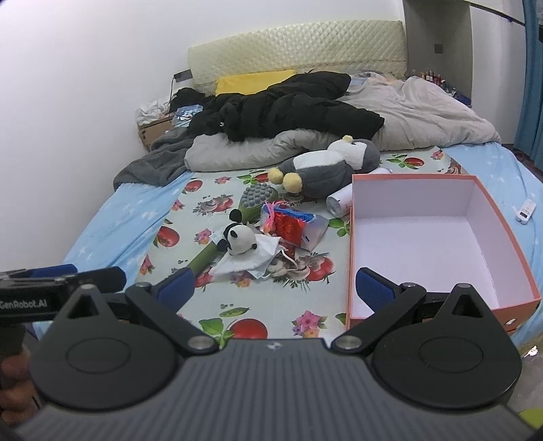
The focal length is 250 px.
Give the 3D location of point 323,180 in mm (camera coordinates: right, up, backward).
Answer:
(116, 74, -595)

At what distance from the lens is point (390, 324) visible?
0.067 m

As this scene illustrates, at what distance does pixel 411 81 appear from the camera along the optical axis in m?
1.122

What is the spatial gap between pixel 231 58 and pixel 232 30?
0.276 metres

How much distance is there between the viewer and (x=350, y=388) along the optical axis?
0.044 m

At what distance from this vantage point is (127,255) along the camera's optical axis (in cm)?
60.5

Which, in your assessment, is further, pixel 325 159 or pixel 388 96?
pixel 388 96

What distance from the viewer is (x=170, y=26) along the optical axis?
1.643 m

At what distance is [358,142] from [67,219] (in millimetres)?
1617

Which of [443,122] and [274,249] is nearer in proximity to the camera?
[274,249]

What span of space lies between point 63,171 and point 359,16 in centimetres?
244.2

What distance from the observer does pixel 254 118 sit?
0.876 meters

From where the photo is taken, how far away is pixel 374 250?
1.620 feet

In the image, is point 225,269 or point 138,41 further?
point 138,41

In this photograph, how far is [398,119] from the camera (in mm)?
784

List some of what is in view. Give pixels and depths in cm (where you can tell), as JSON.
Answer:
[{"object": "white can", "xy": [339, 203], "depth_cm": 57.0}, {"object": "orange box", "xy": [509, 237]}, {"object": "red foil packet", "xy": [288, 226], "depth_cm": 54.1}, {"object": "panda plush", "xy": [239, 239], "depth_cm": 49.4}]

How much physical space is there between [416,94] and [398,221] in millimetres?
930

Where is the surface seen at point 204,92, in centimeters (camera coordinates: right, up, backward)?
(-60.9, 102.6, -194.8)
